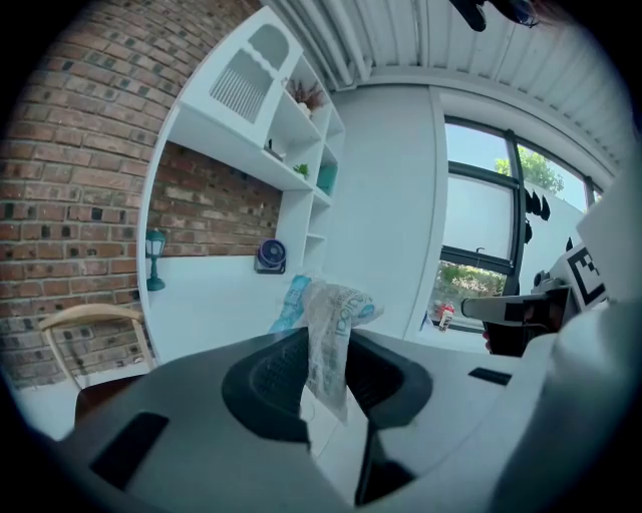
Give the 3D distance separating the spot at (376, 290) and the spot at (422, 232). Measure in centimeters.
53.8 centimeters
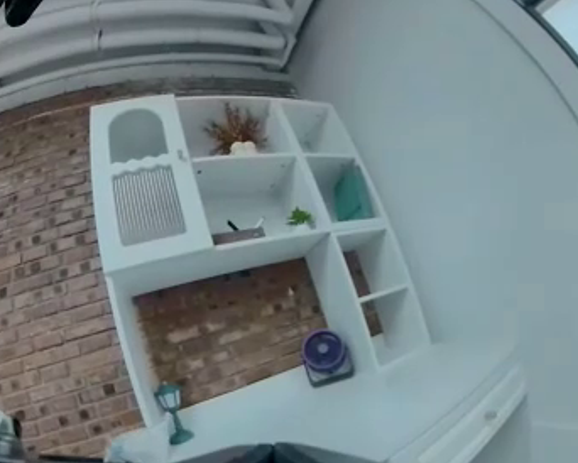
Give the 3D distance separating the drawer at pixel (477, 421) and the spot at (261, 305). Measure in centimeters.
81.2 centimeters
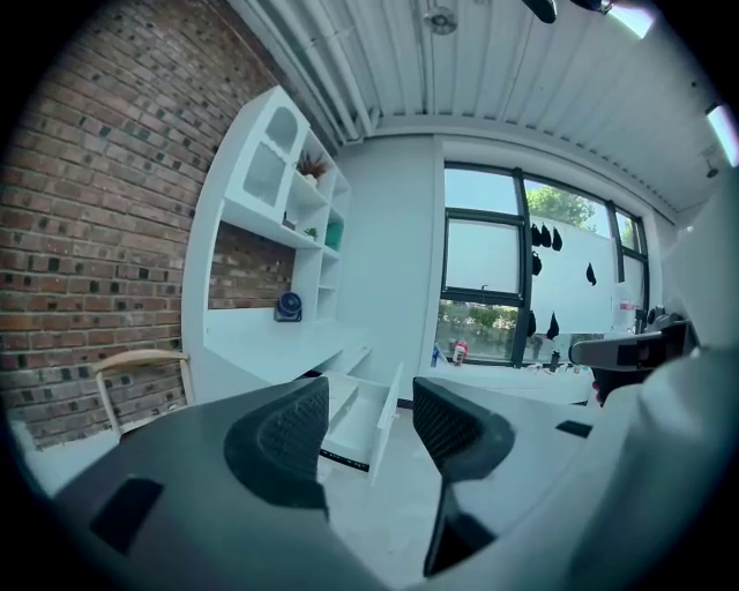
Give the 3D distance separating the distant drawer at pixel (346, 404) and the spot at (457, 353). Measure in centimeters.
130.7 centimeters
